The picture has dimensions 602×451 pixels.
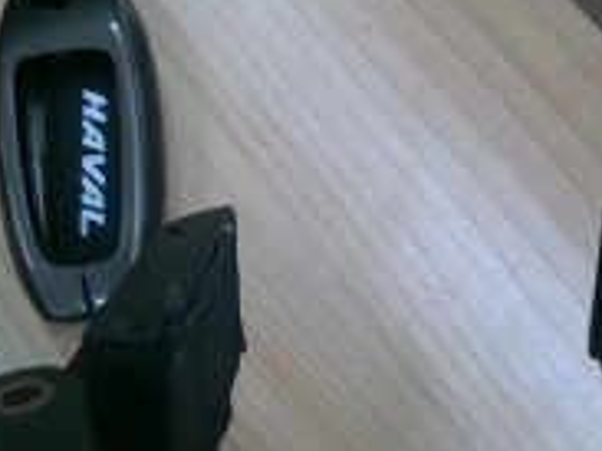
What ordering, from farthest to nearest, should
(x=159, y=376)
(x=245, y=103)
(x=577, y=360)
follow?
(x=245, y=103)
(x=577, y=360)
(x=159, y=376)

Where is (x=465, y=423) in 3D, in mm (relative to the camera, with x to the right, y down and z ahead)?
(41, 49, 174)

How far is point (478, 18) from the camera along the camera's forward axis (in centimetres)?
19.9

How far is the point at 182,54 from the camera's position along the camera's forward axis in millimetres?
200

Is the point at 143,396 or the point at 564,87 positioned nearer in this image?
the point at 143,396

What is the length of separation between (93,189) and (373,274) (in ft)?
0.24

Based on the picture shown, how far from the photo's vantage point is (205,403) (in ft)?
0.27

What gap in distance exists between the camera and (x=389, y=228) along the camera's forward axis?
0.610ft

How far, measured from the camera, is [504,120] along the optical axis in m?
0.19

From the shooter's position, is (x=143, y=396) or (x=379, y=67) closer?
(x=143, y=396)

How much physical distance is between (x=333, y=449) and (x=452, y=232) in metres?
0.06

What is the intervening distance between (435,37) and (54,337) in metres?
0.13

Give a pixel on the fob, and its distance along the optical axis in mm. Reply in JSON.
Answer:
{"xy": [77, 166], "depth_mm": 183}

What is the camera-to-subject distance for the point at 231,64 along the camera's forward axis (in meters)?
0.20

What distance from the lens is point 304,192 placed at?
0.19 m

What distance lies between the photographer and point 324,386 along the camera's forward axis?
0.583ft

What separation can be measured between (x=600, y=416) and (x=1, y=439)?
0.494 feet

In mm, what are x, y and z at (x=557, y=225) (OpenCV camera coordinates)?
(68, 0, 184)
